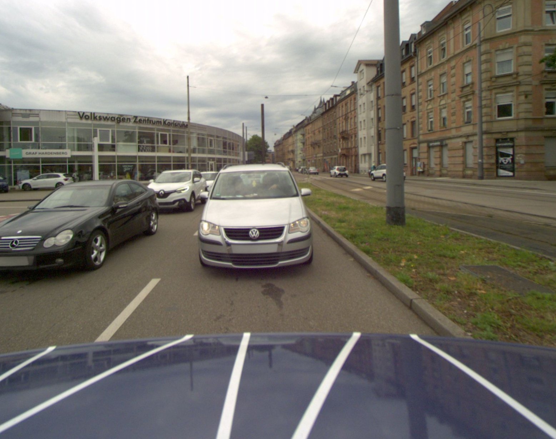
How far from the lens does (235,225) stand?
4.70 meters

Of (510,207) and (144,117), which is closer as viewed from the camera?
(510,207)

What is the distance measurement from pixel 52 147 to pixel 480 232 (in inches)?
1383

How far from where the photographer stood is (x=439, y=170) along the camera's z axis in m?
35.1

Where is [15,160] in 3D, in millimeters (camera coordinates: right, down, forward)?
(-24348, -5308, 27242)

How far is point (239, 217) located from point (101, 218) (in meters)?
2.62

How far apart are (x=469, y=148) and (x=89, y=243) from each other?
33.3 metres

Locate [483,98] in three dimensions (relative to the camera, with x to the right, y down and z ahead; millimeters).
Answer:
(16915, -10190, 27664)

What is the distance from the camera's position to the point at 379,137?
1864 inches

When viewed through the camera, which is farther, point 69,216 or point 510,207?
point 510,207

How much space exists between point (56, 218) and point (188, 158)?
35678mm

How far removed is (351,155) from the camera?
62.1 meters

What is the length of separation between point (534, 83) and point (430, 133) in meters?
10.8

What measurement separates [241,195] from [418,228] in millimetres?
4497

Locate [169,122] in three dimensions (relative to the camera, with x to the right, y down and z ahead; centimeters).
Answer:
(-1252, -1092, 3472)

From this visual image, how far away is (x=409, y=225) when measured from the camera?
28.8ft

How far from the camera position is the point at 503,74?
2663cm

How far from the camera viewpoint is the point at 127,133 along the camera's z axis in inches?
1330

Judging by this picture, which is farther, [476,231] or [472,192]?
[472,192]

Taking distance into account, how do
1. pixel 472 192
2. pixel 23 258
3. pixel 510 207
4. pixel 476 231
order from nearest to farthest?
pixel 23 258, pixel 476 231, pixel 510 207, pixel 472 192

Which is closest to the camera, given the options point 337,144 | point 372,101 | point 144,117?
point 144,117

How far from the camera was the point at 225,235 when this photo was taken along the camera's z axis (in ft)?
14.6

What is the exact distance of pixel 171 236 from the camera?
326 inches
